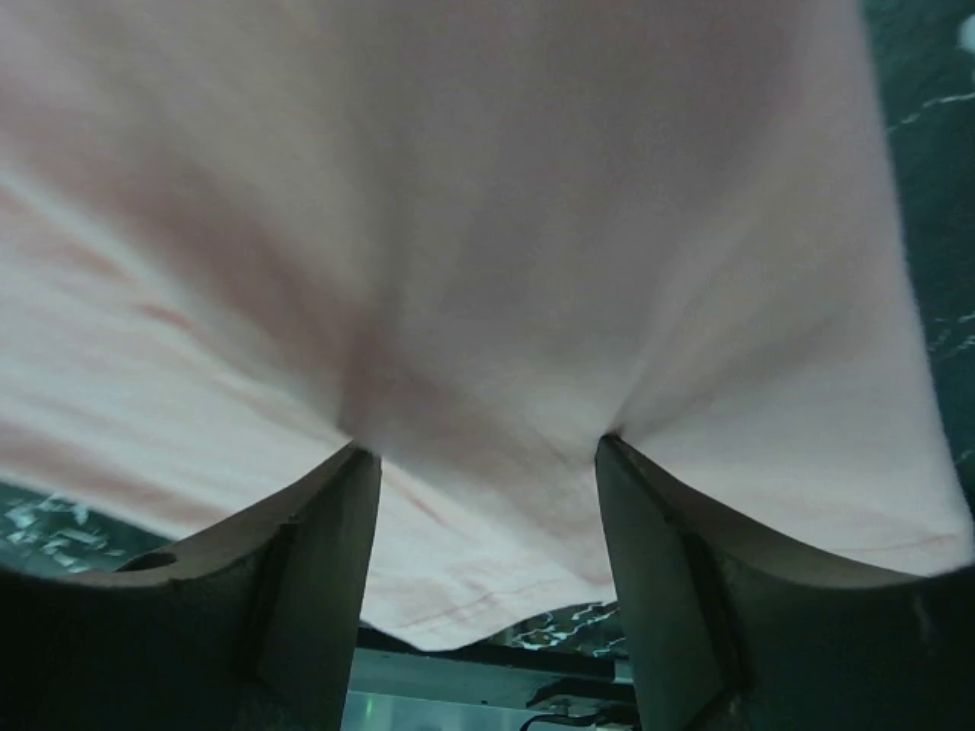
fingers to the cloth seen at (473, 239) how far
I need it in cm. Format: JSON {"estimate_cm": 6.2}
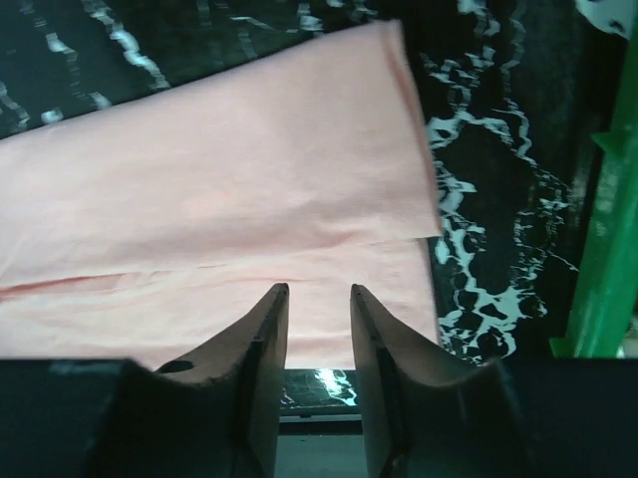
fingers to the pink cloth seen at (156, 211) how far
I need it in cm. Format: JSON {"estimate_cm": 15.2}
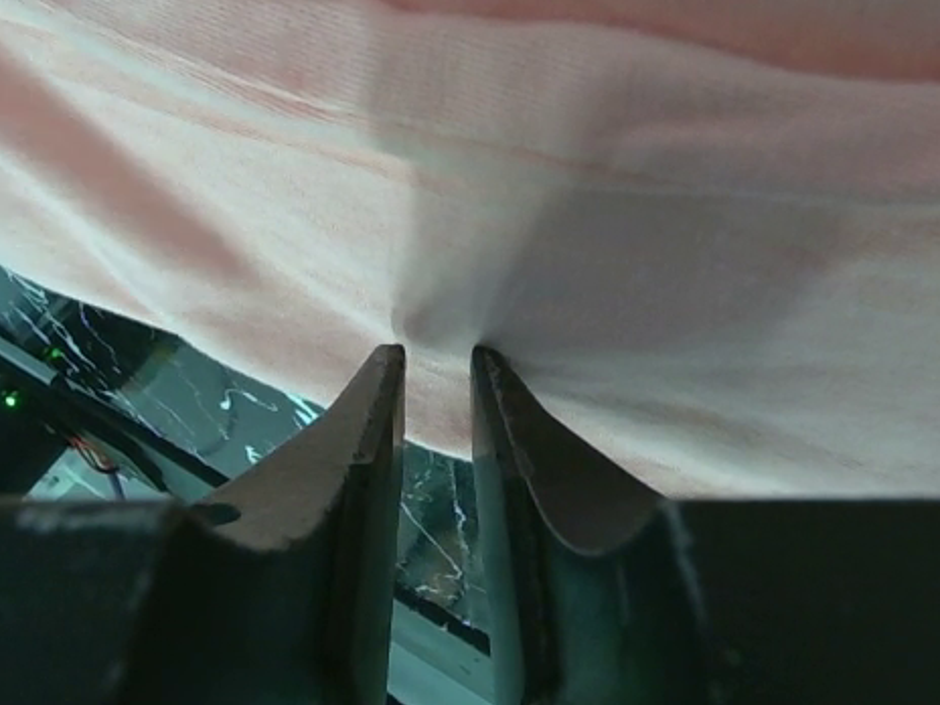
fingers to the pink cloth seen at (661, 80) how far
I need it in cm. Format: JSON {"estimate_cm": 7.7}
